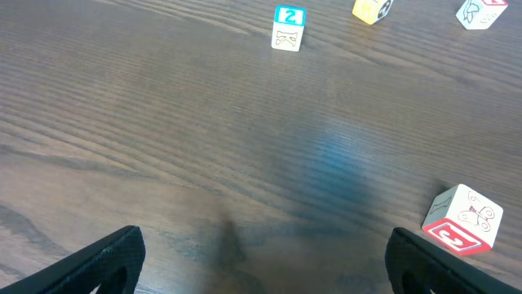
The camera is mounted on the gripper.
Scanning the gripper left-to-right across the camera view, does it line up with the block at x=461, y=224 before or after crossing where it is now?
[A] after [B] before
Answer: [A] after
Suppose a leash fixed at the camera lets a toy go as far as the block at x=461, y=224 at most. Could the toy get to the cube at x=479, y=12?
[A] yes [B] no
Answer: [B] no
If the block at x=461, y=224 were moved to exactly where the cube at x=479, y=12 is, would it look smaller in the photo?
[A] no [B] yes
Answer: [B] yes
Which edge of the photo, left or right, is the cube at x=479, y=12 farther from?
[A] left [B] right
Answer: [A] left
